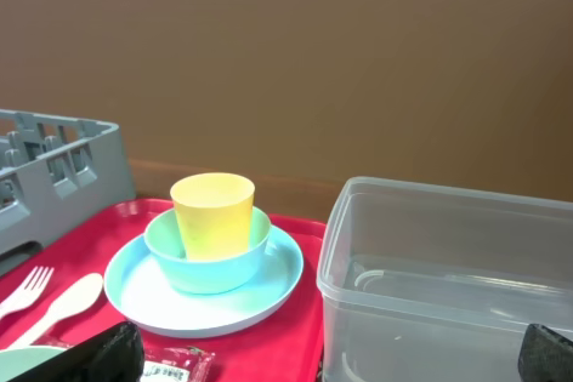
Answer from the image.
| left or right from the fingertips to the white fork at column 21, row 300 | left |
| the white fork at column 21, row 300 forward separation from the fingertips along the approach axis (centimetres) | 19.9 |
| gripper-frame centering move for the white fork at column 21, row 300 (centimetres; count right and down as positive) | (-27.2, 15.1) |
